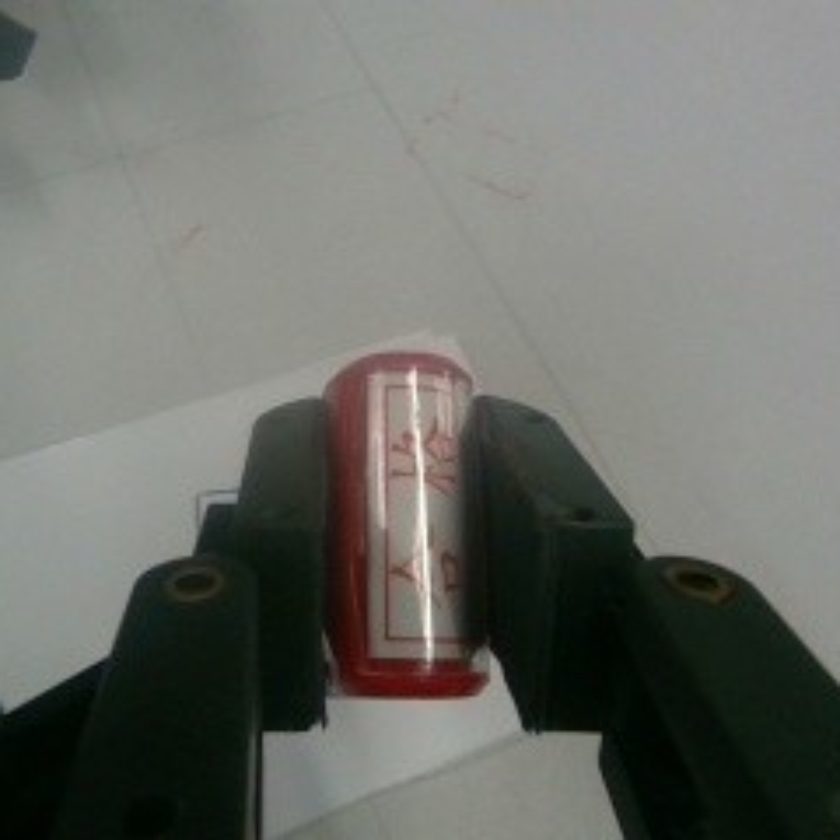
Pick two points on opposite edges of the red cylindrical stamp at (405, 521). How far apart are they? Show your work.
True size ≈ 4.0 cm
Opposite edges: (403, 354), (408, 694)
Size in the image = √((408 − 403)² + (694 − 354)²) = 340 px
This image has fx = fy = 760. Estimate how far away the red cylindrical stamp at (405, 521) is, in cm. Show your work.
Depth = focal length × true size / size in the image = 760 × 4.0 / 340 = 8.9 cm
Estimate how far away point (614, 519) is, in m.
0.073
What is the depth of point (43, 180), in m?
0.244
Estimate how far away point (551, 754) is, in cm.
17.3
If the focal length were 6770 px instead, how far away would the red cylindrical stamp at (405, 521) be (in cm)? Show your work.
Depth = focal length × true size / size in the image = 6770 × 4.0 / 340 = 79.6 cm
